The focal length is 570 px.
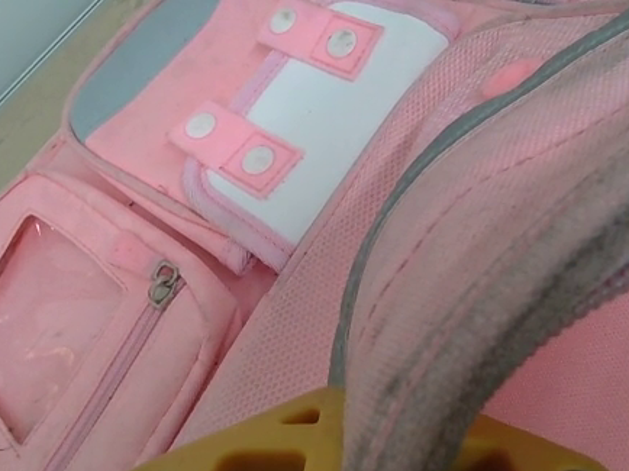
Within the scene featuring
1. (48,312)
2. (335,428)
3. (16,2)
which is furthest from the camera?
(16,2)

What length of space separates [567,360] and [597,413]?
1.5 centimetres

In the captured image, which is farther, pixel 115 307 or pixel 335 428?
pixel 115 307

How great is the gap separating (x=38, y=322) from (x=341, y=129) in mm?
157

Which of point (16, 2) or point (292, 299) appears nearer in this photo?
point (292, 299)

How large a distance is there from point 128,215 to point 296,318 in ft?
0.34

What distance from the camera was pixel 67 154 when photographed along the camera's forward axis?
274 millimetres

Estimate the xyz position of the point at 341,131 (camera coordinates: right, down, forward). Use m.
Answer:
(0.010, -0.039, 0.207)

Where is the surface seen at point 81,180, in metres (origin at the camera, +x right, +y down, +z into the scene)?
(-0.106, -0.025, 0.263)

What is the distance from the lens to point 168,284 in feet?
0.72

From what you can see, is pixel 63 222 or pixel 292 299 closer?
pixel 292 299

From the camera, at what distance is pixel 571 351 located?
15.3cm

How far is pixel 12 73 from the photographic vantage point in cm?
55.3

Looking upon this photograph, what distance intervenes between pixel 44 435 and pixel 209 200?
107 millimetres

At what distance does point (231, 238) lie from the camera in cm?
21.3

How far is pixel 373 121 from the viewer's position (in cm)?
20.2

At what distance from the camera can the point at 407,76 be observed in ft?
0.67

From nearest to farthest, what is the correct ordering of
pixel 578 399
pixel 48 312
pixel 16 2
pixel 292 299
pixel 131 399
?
pixel 578 399 → pixel 292 299 → pixel 131 399 → pixel 48 312 → pixel 16 2

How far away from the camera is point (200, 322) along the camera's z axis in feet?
0.68

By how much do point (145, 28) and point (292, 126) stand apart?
0.375ft

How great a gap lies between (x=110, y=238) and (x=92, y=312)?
3.1 cm

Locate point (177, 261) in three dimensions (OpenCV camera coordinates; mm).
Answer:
(-52, 10, 220)

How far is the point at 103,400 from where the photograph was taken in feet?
0.70
